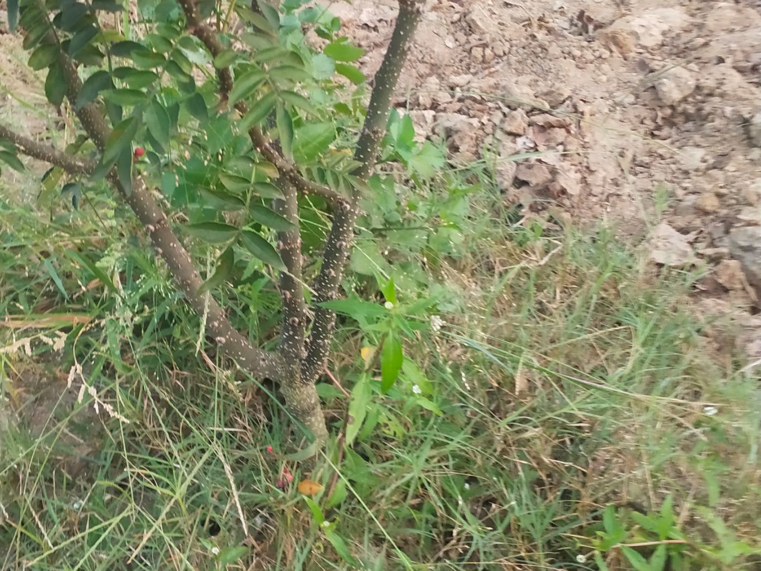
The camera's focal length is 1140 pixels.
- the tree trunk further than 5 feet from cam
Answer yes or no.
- No
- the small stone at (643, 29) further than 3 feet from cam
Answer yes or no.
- Yes
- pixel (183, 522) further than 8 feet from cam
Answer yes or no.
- No
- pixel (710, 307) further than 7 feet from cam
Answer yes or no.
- No
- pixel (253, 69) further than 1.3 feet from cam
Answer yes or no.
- Yes
